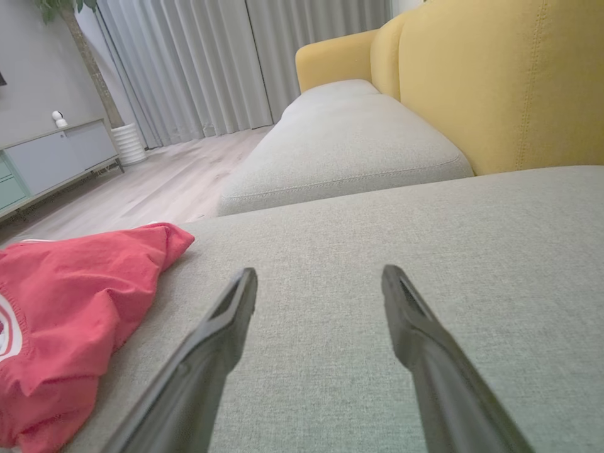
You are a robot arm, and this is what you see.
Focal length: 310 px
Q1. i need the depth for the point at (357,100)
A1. ~139.3cm

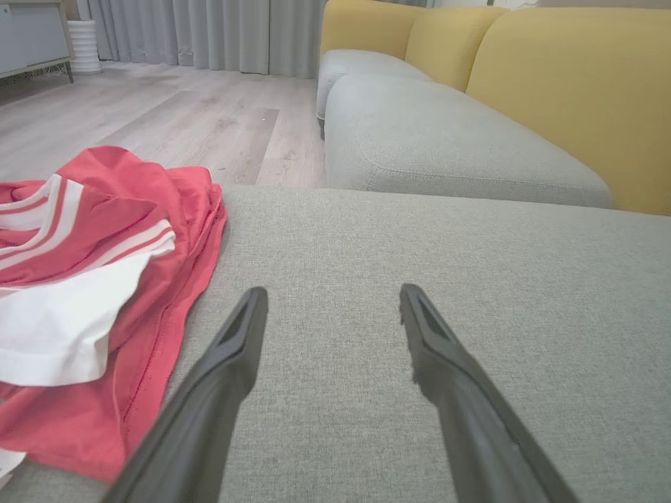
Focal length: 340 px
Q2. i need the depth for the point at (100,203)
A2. ~22.4cm

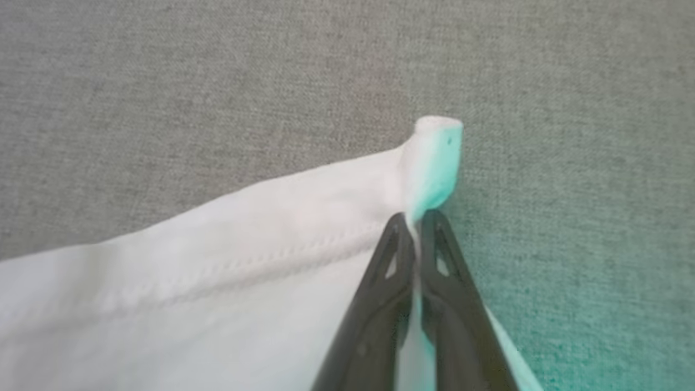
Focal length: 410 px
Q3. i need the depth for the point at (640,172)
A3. ~9.4cm

